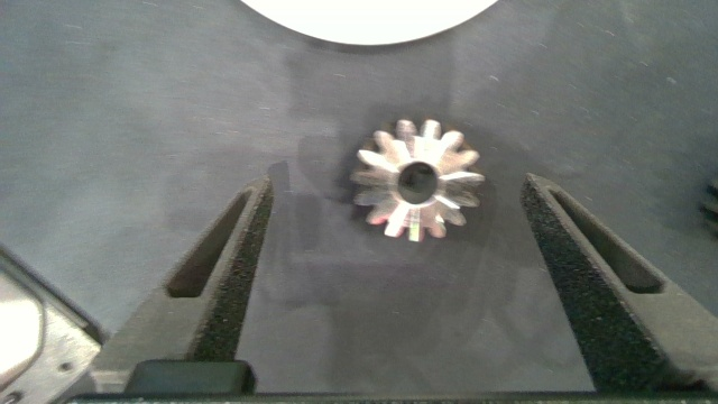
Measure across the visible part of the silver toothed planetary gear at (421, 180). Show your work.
Actual size ≈ 3.8 cm
Endpoints: (362, 167), (474, 192)
Size in pixels = √((474 - 362)² + (192 - 167)²) = 115 px
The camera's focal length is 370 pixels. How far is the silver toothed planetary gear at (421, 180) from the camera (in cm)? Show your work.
Depth = focal length · actual size / size in pixels = 370 · 3.8 / 115 = 12.2 cm
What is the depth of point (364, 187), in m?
0.13
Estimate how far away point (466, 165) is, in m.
0.12
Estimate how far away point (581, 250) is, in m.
0.09
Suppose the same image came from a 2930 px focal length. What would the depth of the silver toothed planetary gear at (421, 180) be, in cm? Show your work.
Depth = focal length · actual size / size in pixels = 2930 · 3.8 / 115 = 96.8 cm
